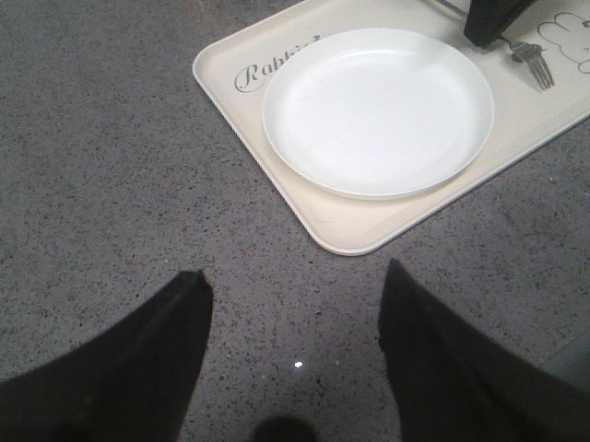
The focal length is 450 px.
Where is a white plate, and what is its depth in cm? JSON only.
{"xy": [378, 114], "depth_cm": 38.2}
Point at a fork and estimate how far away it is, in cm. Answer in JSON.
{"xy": [527, 52], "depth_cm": 40.0}
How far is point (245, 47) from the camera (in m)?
0.450
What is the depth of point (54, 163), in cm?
39.8
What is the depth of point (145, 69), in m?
0.454
